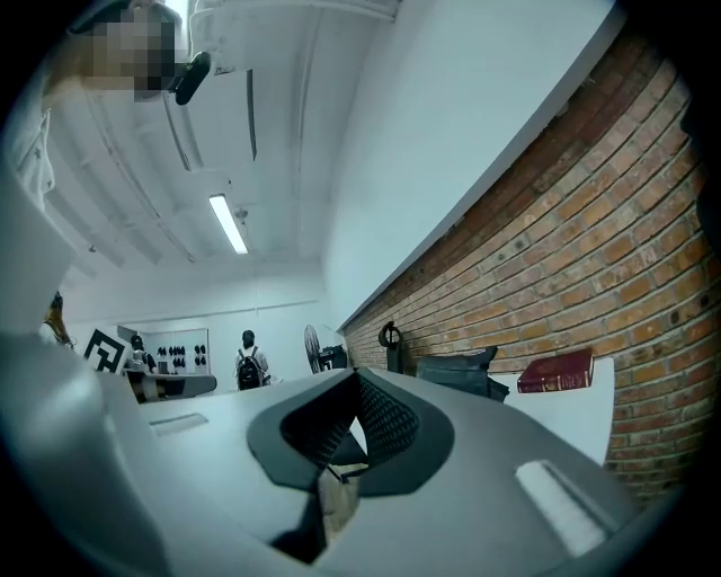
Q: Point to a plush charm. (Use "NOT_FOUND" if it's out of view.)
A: NOT_FOUND
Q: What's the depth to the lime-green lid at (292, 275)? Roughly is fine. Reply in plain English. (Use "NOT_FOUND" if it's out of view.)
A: NOT_FOUND
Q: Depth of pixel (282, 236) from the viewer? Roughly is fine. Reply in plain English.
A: It's 2.8 metres away.
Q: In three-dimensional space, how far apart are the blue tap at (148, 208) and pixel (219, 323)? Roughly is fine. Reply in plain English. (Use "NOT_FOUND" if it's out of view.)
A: NOT_FOUND
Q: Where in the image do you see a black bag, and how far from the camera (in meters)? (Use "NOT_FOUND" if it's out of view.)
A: (456, 372), 0.4 metres
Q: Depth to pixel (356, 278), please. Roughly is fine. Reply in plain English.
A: It's 1.6 metres away.
